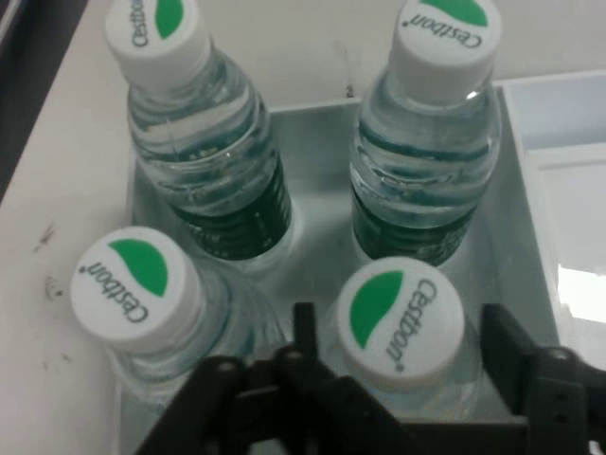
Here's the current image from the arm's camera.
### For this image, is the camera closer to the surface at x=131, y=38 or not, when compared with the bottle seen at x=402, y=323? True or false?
False

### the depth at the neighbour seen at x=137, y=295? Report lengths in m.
0.147 meters

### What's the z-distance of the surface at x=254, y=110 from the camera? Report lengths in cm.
22.4 centimeters

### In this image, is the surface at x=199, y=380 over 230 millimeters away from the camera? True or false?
False

